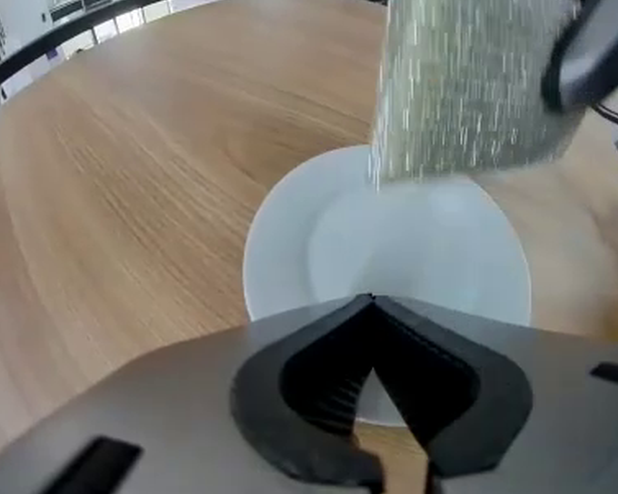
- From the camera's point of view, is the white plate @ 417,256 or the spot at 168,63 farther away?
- The spot at 168,63.
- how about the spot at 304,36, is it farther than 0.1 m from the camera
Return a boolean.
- True
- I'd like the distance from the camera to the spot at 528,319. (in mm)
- 110 mm.
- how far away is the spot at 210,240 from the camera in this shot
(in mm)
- 143 mm.
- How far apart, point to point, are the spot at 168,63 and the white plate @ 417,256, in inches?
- 12.9 in.
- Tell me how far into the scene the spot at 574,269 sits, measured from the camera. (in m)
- 0.118 m.
